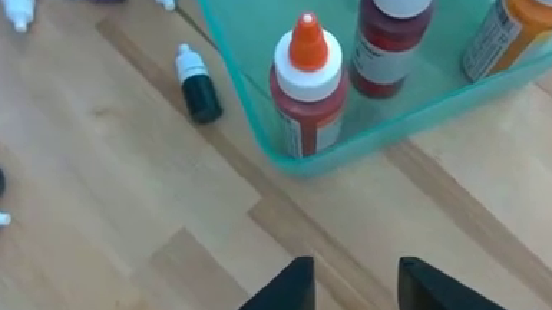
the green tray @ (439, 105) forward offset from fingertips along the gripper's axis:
0.15 metres
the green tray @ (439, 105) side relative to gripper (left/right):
Right
